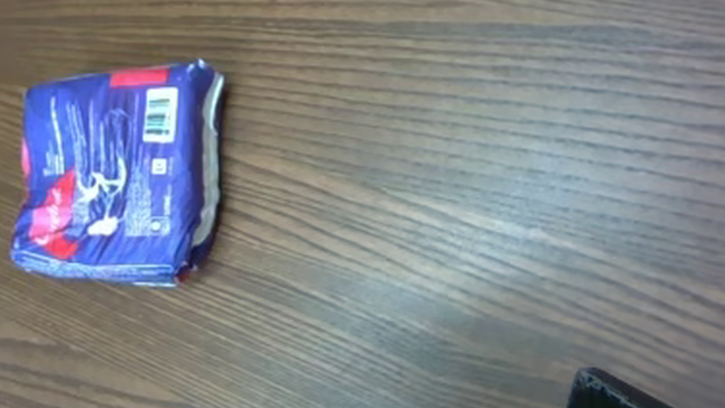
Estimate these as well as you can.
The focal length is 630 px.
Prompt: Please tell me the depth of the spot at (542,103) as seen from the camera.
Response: The camera is 0.367 metres from the spot at (542,103).

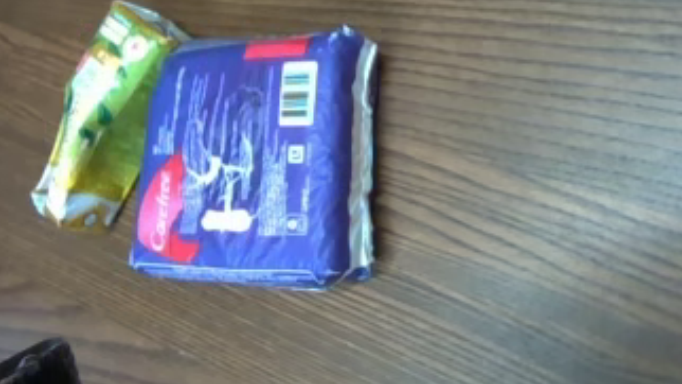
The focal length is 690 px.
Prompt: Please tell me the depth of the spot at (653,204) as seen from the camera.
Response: The camera is 0.321 metres from the spot at (653,204).

